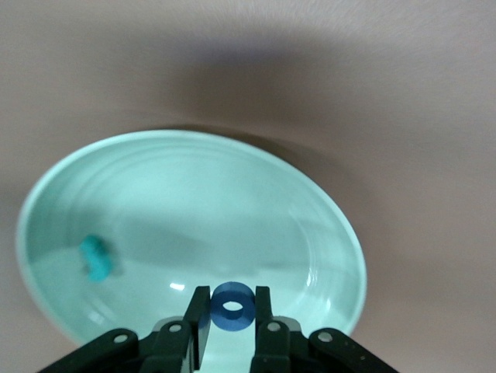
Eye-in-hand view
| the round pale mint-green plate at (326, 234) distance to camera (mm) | 170 |
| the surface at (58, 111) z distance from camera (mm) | 155 |
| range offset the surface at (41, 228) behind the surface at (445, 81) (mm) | 29 |
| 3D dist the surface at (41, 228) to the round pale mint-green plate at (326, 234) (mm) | 161 |
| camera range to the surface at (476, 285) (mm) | 197 |
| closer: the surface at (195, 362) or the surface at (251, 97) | surface at (195, 362) |
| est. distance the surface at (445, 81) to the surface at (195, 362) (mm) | 168 |
